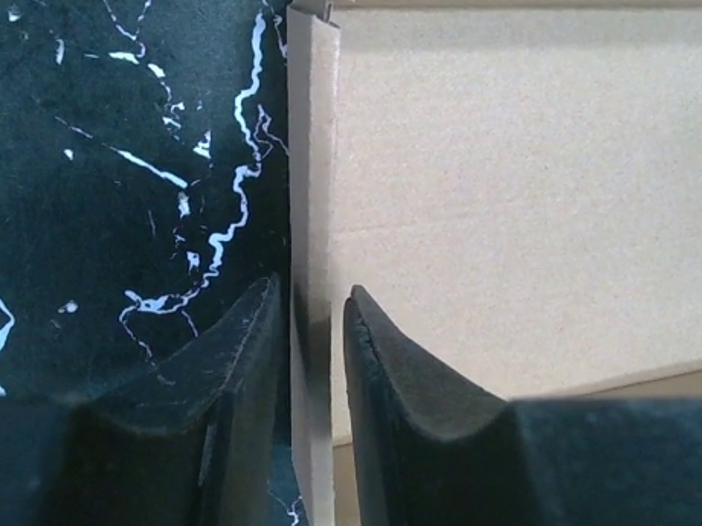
<question>If the hand keeps moving straight where it points, how far until the fingertips are level with the thin brown corrugated-cardboard paper box seen at (553, 86)?
[A] 44 mm [B] 21 mm [C] 93 mm</question>
<answer>[A]</answer>
<question>Is the thin brown corrugated-cardboard paper box seen at (553, 86) leftward or rightward of the gripper?
[A] left [B] right</question>
<answer>[B]</answer>
